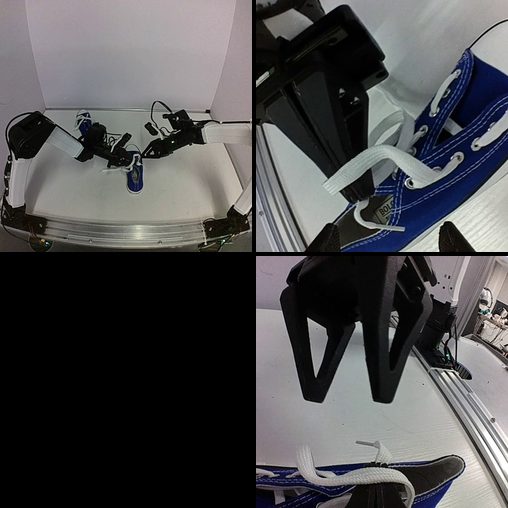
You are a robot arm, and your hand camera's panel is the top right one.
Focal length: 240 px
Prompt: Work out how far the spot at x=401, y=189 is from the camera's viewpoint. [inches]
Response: Maybe 6.1 in.

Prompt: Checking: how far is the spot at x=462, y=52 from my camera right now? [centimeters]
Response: Approximately 21.2 cm.

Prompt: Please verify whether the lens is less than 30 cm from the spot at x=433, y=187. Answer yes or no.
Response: yes

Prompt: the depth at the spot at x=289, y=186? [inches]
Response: Around 14.2 in.

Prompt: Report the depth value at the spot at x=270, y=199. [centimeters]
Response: 37.0 cm, roughly.

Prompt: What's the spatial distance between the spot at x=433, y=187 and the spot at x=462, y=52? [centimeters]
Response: Just about 13.4 cm.

